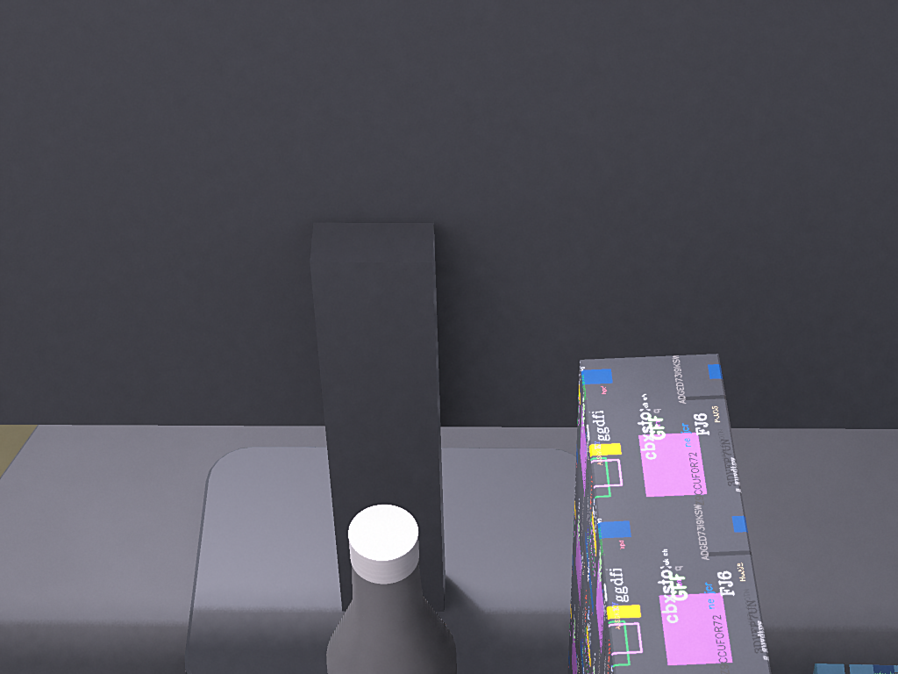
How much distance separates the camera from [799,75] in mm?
944

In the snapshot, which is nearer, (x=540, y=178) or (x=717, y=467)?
(x=717, y=467)

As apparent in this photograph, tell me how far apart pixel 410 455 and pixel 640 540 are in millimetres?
259

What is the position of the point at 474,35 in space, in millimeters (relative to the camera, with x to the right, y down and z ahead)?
(11, -126, 932)

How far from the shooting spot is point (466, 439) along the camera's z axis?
1.29 metres

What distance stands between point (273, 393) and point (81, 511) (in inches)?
8.16

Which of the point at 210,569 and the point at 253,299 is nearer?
the point at 253,299

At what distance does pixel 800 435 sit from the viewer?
128.7 centimetres

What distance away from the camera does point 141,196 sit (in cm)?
100.6

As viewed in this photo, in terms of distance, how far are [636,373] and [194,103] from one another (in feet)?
0.74

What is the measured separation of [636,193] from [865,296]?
5.09 inches

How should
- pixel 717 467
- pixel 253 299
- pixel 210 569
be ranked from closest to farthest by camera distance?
1. pixel 717 467
2. pixel 253 299
3. pixel 210 569

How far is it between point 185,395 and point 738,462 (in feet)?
1.13

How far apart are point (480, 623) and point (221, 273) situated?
26.6 centimetres

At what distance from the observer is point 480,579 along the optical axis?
1210 mm

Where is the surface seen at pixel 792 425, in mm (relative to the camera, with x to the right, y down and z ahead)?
(172, 44, 1115)

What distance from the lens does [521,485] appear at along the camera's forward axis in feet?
4.11

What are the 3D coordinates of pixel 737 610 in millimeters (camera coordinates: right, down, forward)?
(108, 102, 833)

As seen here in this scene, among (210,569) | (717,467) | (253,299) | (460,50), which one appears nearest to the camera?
(717,467)

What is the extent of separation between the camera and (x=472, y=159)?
3.231ft

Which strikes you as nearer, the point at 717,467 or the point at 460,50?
the point at 717,467

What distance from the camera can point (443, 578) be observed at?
3.856 ft

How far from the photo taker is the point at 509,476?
1.26m
